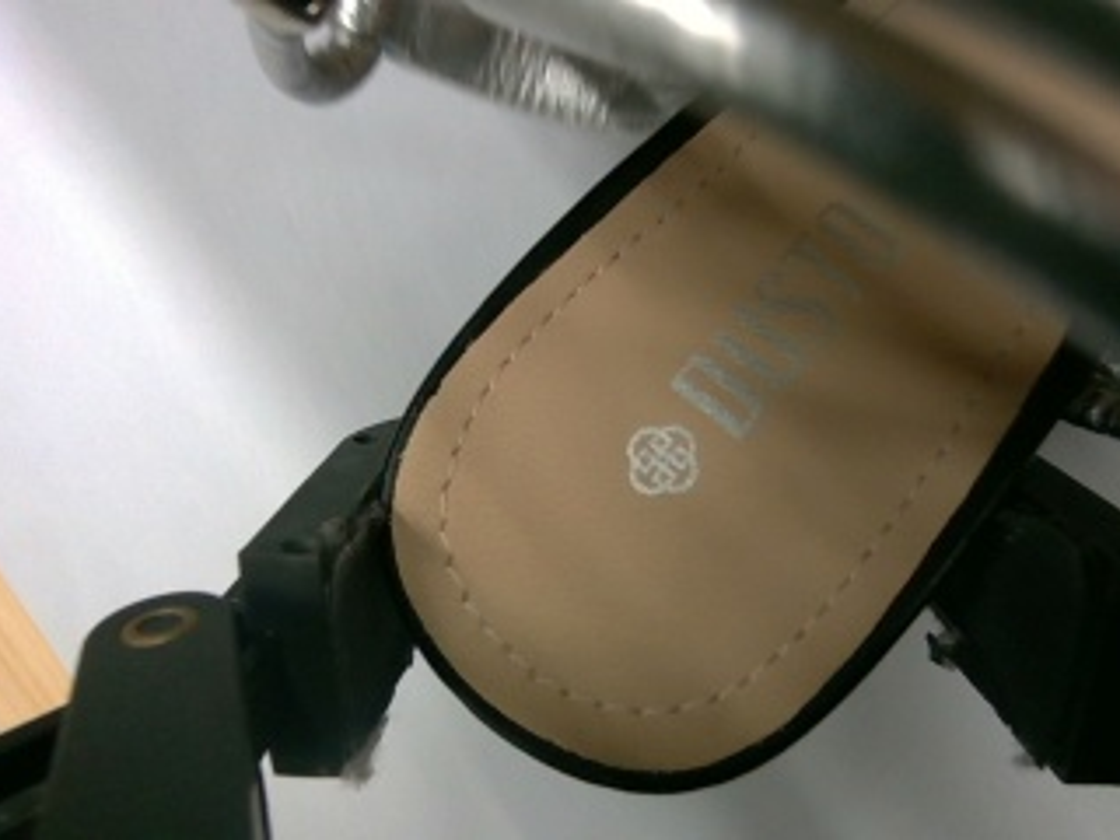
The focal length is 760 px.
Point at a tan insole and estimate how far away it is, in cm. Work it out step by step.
Pixel: (712, 428)
Endpoints: (511, 722), (869, 195)
Span in pixels = sqrt((869 - 511)^2 + (722 - 195)^2) = 637 px
Physical span ≈ 6.4 cm
Depth = focal length * physical span / span in pixels = 760 * 6.4 / 637 = 7.6 cm
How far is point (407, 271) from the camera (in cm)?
14.9
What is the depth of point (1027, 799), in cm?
12.9
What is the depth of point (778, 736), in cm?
7.3
